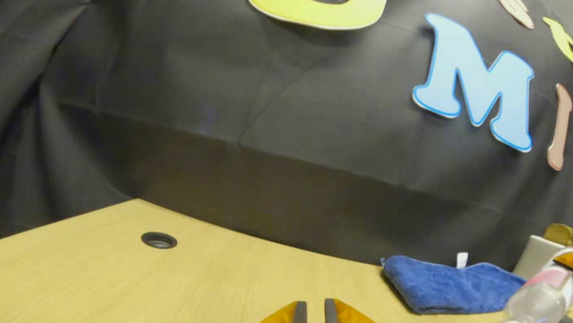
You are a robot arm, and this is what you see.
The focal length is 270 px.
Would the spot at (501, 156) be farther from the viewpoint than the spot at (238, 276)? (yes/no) Yes.
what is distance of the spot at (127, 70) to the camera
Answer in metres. 0.473
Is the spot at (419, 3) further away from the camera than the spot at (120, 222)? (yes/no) Yes.
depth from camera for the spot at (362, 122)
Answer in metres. 0.496
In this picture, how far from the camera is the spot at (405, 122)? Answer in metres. 0.494
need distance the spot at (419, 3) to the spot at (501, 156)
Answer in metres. 0.492
